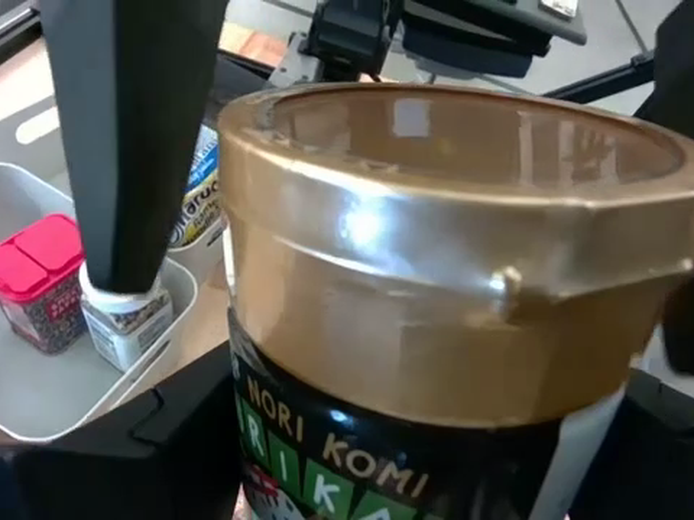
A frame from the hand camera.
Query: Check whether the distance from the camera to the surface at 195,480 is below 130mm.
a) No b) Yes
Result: b)
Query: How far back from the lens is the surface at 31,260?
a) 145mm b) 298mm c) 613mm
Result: b)
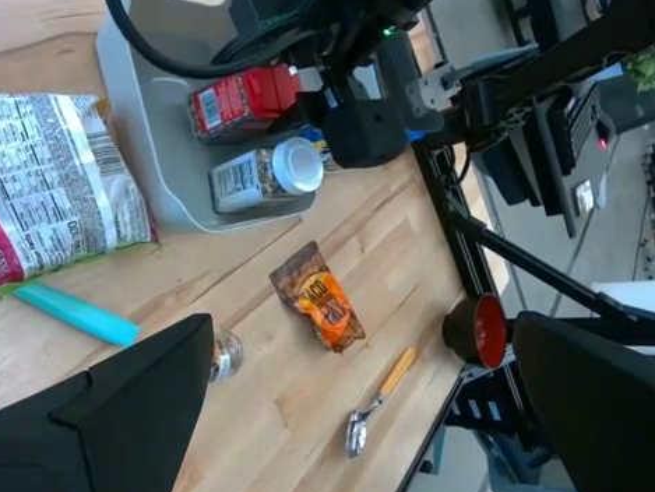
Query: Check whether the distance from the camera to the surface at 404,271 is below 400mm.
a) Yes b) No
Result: b)
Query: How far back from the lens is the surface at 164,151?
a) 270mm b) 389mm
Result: b)
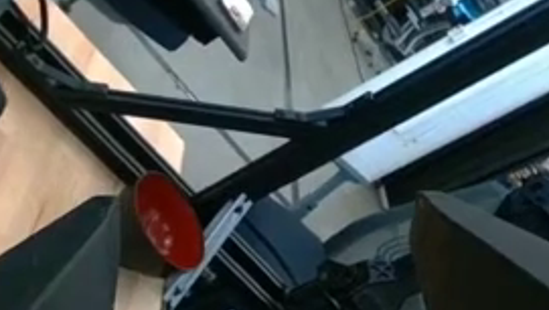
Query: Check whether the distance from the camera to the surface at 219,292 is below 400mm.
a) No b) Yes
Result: a)
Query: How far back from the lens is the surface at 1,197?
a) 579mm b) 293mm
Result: a)
